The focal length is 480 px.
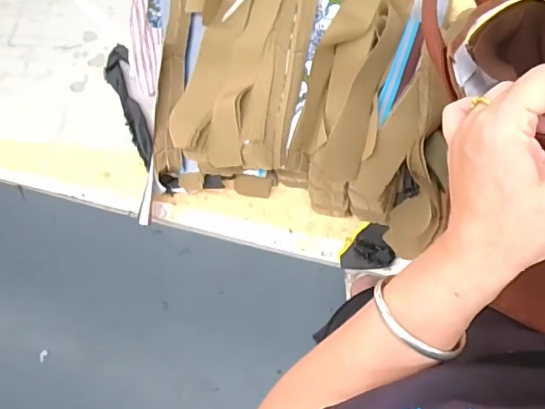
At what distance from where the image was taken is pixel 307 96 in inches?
20.18

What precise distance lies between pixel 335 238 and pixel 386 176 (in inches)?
3.63

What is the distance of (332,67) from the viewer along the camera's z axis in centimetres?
51.8

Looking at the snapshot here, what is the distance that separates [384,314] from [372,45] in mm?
337

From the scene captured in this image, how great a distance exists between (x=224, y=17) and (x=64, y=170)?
0.859 feet

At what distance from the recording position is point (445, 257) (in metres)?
0.248

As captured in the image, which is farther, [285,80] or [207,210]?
[207,210]

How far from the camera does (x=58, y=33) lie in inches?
24.55

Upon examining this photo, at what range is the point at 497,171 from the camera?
0.223m

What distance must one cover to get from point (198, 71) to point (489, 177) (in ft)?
1.285

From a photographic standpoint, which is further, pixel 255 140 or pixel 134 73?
pixel 134 73

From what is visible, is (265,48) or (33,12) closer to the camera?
(265,48)

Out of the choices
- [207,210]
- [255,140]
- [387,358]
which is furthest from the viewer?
[207,210]

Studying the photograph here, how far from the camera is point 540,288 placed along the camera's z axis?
32.6cm

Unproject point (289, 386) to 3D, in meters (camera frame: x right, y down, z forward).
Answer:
(0.011, 0.111, 0.304)

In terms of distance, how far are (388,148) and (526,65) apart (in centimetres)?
16.2

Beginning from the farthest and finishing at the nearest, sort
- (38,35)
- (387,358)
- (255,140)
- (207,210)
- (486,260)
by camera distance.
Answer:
(38,35) → (207,210) → (255,140) → (387,358) → (486,260)

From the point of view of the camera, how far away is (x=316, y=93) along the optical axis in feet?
1.691

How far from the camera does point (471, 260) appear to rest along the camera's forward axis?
23.7 cm

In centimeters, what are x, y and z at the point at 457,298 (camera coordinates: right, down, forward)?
(9.7, 4.9, 24.5)

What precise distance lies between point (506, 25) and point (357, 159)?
0.202 metres

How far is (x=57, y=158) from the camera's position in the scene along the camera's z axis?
0.591m

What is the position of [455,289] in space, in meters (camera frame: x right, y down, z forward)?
(0.096, 0.044, 0.243)
